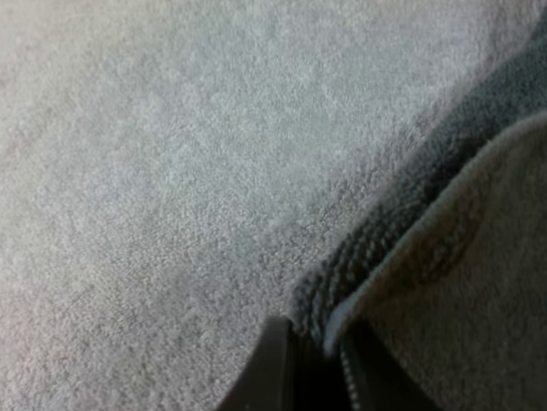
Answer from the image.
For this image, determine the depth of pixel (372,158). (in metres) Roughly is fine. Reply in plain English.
In camera coordinates, pixel (372,158) has a depth of 0.26m.

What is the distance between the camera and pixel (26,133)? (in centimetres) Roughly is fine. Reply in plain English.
Along the camera's viewing axis, pixel (26,133) is 30cm out.

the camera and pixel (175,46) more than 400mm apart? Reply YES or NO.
NO

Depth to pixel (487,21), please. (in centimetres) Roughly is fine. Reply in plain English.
The distance between the lens and pixel (487,21) is 27cm.

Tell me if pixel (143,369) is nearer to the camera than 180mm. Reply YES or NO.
NO

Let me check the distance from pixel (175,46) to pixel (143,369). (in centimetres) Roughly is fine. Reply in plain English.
The straight-line distance between pixel (175,46) and pixel (143,369) is 16cm.

